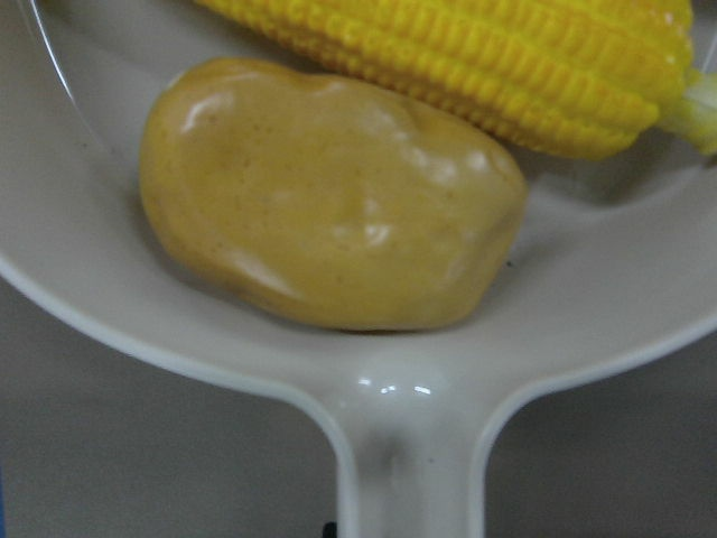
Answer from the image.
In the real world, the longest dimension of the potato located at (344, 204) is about 8.9 cm.
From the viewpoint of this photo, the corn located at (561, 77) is 11.2 cm away.
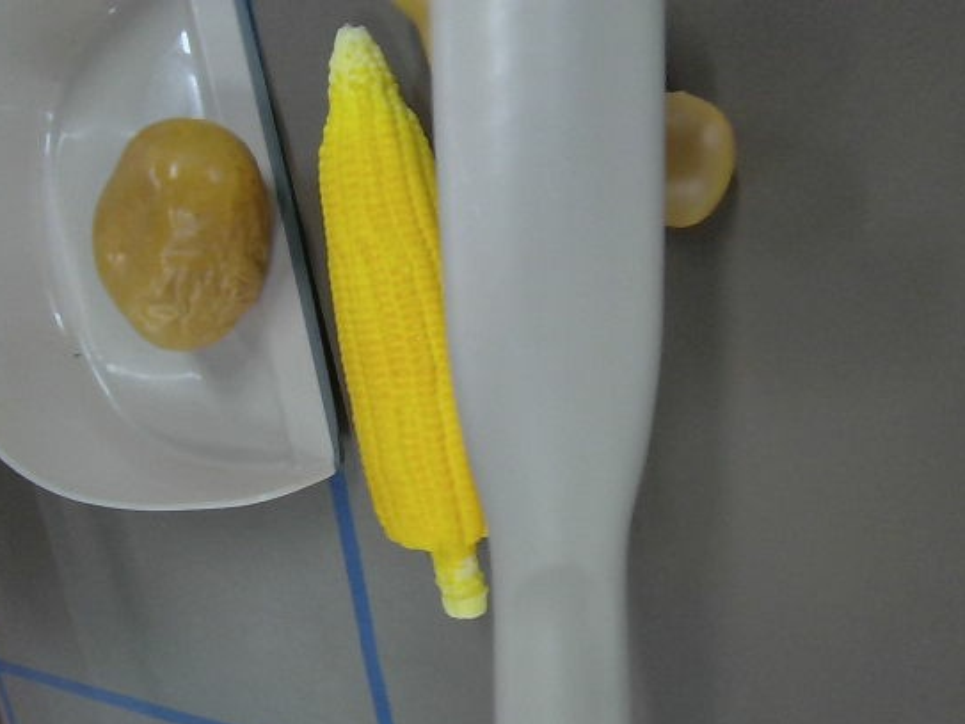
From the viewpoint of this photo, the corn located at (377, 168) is 26.0 cm away.
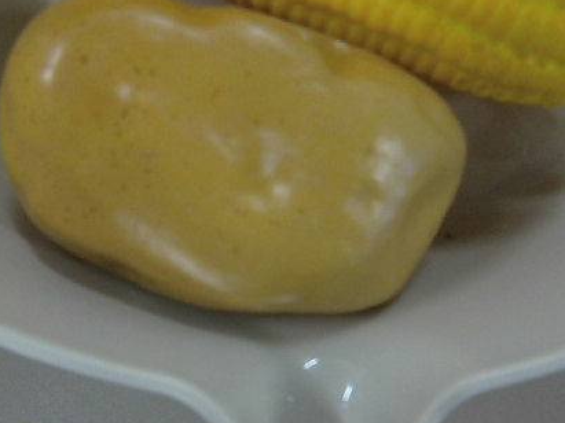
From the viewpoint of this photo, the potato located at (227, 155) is 10.9 cm away.
